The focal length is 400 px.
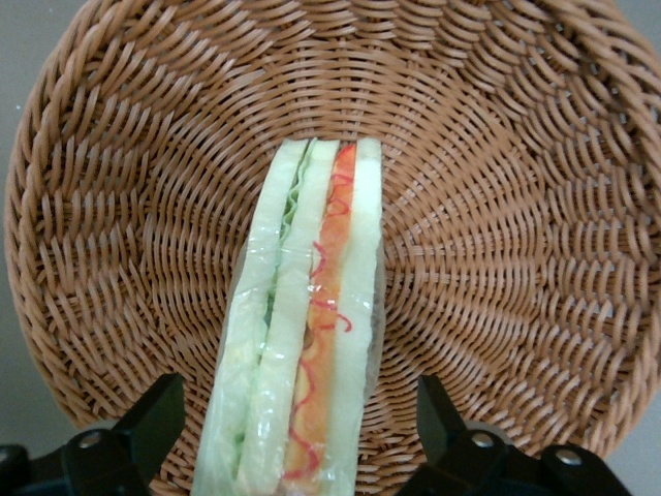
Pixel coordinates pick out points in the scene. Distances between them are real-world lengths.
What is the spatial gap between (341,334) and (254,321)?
30mm

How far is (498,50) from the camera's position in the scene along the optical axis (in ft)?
0.552

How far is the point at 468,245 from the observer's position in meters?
0.203

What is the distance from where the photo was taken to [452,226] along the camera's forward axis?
20.2 centimetres

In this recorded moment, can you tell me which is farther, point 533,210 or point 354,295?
point 533,210

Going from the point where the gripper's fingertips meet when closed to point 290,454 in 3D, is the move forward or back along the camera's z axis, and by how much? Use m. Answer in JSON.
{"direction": "back", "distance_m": 0.047}

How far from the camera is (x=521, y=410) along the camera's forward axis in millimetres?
207

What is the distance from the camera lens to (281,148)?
182mm

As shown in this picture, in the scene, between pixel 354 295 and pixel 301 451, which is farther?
pixel 354 295

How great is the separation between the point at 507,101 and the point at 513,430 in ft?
0.538

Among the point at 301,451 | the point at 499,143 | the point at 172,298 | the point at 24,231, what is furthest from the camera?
the point at 172,298

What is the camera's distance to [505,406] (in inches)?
8.41

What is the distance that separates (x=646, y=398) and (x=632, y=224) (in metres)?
0.075

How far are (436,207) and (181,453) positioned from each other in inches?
7.31

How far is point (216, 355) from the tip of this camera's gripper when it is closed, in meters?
0.084

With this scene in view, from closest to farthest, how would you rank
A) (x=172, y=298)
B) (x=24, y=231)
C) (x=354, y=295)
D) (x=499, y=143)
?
(x=354, y=295) < (x=24, y=231) < (x=499, y=143) < (x=172, y=298)

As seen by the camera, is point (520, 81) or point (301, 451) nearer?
point (301, 451)

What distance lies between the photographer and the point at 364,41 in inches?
7.41

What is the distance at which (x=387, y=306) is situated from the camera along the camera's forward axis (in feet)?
0.699

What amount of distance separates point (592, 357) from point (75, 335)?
0.812ft

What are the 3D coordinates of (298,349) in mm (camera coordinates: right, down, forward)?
(-11, 32, 132)

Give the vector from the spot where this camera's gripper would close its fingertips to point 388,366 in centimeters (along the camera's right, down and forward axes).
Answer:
(4.3, 1.0, 5.8)

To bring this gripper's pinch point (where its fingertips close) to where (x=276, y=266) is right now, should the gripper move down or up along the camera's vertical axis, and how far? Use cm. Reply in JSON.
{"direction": "up", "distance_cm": 4.8}

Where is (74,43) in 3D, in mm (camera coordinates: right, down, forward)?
(-101, -82, 156)

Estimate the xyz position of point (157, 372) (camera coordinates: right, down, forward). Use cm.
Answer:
(-9.8, 6.7, 22.3)

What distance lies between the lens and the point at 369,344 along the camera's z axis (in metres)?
0.137

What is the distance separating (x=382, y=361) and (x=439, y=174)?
0.104 metres
